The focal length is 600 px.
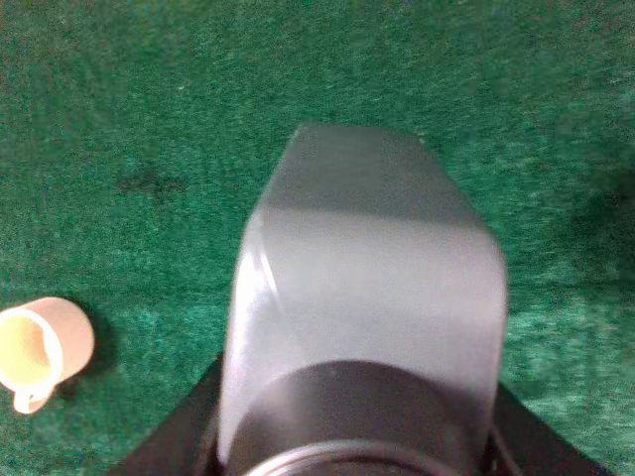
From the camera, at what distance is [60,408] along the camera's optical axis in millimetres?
88

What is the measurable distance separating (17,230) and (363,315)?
39.2cm

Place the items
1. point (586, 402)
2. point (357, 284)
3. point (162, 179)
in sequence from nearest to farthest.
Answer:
point (357, 284), point (586, 402), point (162, 179)

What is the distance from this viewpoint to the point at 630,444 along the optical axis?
0.100 m

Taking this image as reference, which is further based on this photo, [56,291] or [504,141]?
[56,291]

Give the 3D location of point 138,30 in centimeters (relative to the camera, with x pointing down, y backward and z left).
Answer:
(-12.8, -36.6, 10.8)

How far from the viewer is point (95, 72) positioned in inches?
14.86

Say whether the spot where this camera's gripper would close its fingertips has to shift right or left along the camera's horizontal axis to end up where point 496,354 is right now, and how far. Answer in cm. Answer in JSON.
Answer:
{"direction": "right", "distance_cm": 1.9}

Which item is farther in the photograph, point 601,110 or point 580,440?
point 601,110

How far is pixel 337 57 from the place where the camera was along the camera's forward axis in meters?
0.340

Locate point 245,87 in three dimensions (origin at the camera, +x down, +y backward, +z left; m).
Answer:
(-0.091, -0.356, 0.042)

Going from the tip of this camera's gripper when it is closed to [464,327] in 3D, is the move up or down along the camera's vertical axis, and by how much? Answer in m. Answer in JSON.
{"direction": "up", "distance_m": 0.020}

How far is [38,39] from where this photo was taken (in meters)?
0.383

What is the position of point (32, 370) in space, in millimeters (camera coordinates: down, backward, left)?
(85, -398, 187)

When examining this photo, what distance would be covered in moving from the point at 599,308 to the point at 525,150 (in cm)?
9.5

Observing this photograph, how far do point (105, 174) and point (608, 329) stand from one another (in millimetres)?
313

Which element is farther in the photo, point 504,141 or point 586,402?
point 504,141

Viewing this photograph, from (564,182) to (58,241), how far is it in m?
0.317

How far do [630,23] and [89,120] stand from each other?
12.36 inches

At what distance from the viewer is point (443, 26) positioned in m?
0.324

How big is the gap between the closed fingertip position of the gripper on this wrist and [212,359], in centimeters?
28.3

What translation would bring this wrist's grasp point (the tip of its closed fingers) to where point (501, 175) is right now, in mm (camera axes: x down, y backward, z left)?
(-67, -209, -97)

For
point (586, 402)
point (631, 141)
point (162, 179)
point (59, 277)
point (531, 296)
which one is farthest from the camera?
point (59, 277)

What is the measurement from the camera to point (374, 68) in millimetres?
336

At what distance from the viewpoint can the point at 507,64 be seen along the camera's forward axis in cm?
31.9

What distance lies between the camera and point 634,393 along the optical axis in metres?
0.099

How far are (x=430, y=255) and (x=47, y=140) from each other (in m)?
0.373
